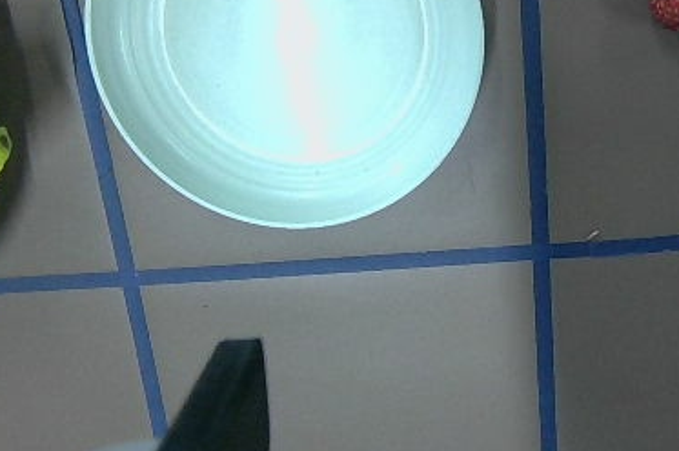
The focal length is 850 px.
[INFO] the plate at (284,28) in-plane gripper correction: Left by 107 millimetres / up by 40 millimetres.
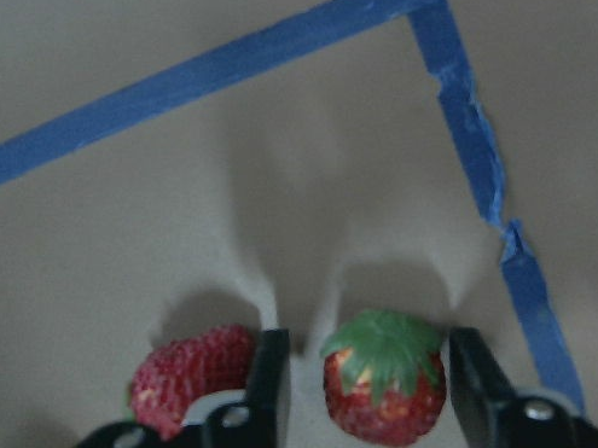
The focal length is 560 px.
[INFO] the green leafy cap in-plane gripper correction: Right by 4 millimetres / up by 15 millimetres.
